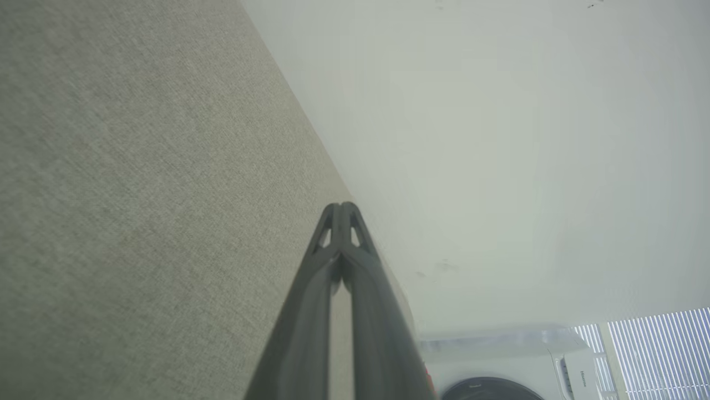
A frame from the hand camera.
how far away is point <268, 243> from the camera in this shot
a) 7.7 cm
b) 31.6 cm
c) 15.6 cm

c

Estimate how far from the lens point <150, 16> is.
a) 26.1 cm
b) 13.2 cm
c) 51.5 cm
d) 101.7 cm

b

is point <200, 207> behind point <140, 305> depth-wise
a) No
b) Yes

b

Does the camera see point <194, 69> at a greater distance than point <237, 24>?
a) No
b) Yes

a

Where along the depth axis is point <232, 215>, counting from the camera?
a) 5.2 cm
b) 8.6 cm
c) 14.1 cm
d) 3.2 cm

c

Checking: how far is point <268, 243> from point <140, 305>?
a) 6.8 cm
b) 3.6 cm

a

